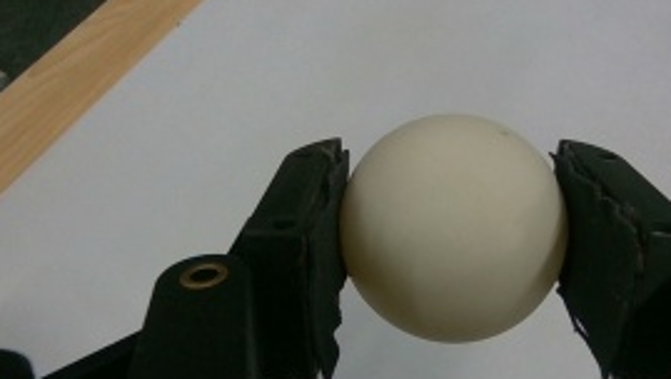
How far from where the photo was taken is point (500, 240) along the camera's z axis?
83 mm

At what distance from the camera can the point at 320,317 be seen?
8.3 centimetres

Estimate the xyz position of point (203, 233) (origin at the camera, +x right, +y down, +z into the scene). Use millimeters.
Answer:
(-71, 24, 308)

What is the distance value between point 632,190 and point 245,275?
2.32 inches

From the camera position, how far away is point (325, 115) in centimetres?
33.0

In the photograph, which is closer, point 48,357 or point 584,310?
point 584,310

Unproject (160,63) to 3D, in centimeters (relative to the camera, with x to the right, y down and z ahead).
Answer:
(-11.6, -8.5, 37.7)

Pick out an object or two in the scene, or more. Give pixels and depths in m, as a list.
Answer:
- cream ball (452, 228): 0.084 m

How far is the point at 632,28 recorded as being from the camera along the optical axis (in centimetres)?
31.6

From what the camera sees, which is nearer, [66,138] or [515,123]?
[515,123]

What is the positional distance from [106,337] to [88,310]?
0.020 m

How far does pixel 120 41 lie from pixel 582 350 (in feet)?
1.254

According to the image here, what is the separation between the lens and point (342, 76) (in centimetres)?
34.2

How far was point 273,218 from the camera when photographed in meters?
0.081

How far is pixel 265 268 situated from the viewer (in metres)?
0.078

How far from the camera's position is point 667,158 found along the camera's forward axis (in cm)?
27.2

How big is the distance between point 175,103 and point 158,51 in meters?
0.052

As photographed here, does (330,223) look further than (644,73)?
No
